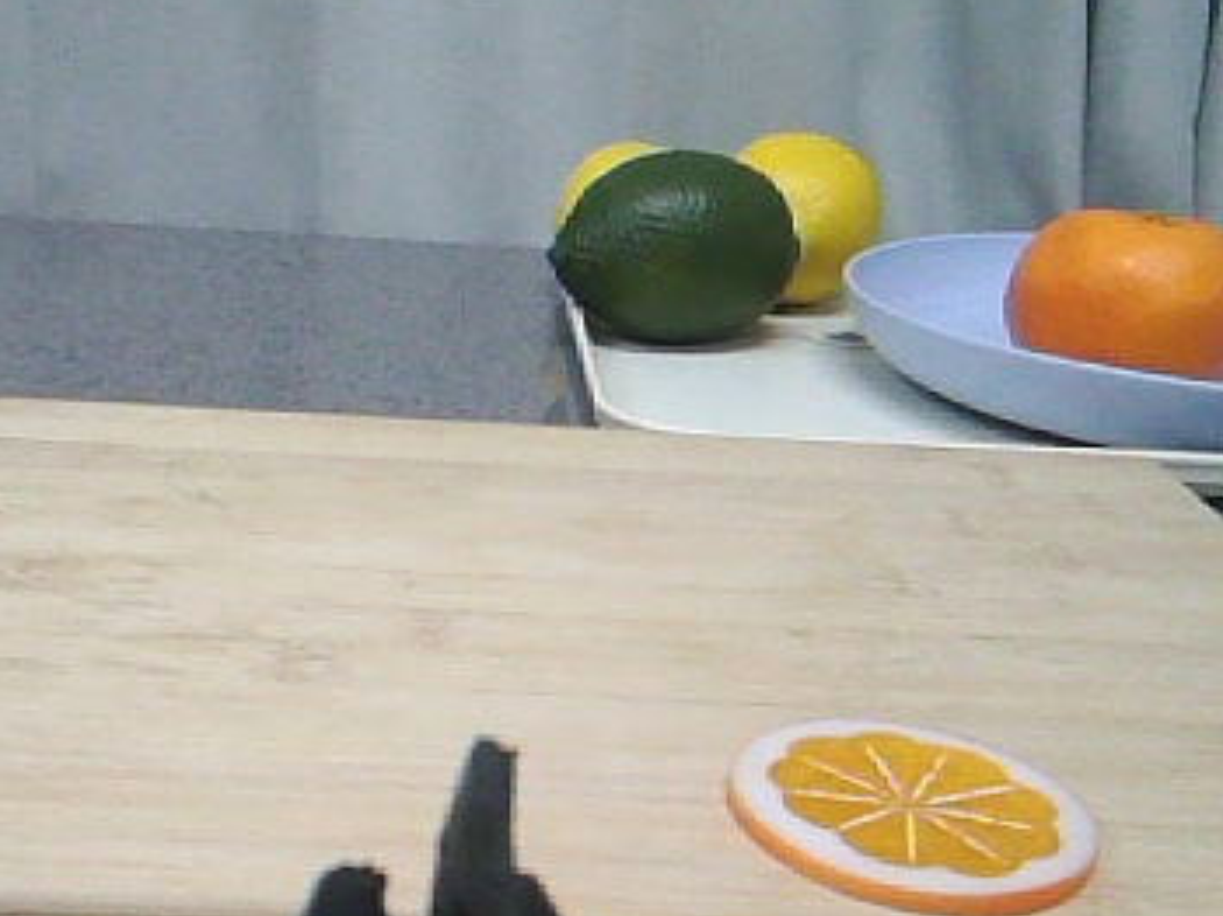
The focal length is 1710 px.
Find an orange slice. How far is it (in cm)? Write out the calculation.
Pixel: (913, 819)
Opposite edges: (731, 773), (1090, 863)
Apparent span = √((1090 - 731)² + (863 - 773)²) = 370 px
True span ≈ 5.8 cm
Depth = focal length · true span / apparent span = 1710 · 5.8 / 370 = 26.8 cm
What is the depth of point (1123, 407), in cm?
49.5
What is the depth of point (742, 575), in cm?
38.4
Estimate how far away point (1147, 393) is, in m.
0.488
